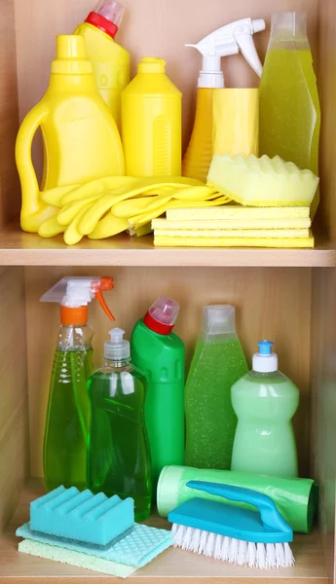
Along the viewing direction, how far away is the tall yellow bottle @ x=66, y=132?
A) 2.49 metres
B) 1.68 metres
Answer: B)
Compute the norm of the vector from the yellow cleaning bottle @ x=289, y=95 to the tall yellow bottle @ x=66, y=132.
A) 0.16 metres
B) 0.28 metres
C) 0.05 metres
D) 0.09 metres
Answer: B)
Is the cleaning product @ x=71, y=382 out past 2.3 metres from the camera?
A) Yes
B) No
Answer: B)
